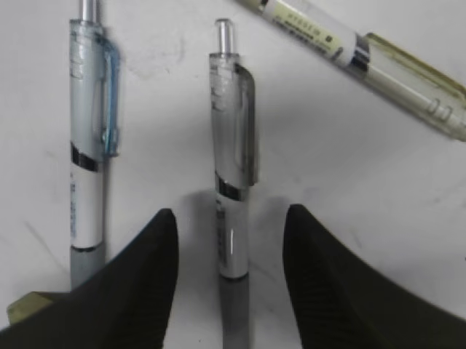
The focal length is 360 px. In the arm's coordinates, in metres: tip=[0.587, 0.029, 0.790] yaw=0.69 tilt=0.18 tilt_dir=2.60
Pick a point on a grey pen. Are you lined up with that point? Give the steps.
Grey pen: at (234, 145)
Going straight down, the gripper lands at: (232, 222)
Offset right in the image ≈ 0.001 m
Offset up in the image ≈ 0.029 m
Image right, in the arm's axes = (cos(yaw), sin(yaw)) = (cos(0.69), sin(0.69)) = (0.771, 0.637)
Image up, in the arm's axes = (-sin(yaw), cos(yaw)) = (-0.637, 0.771)
Move = offset right × image right + offset up × image up = 0.001 × (0.771, 0.637) + 0.029 × (-0.637, 0.771) = (-0.018, 0.023) m
Goal = tip + move = (0.587, 0.029) + (-0.018, 0.023) = (0.569, 0.052) m
Length of the move = √((-0.018)² + 0.023²) = 0.029 m
Lined up (within 0.02 m)? 0.029 ≥ 0.02, so no
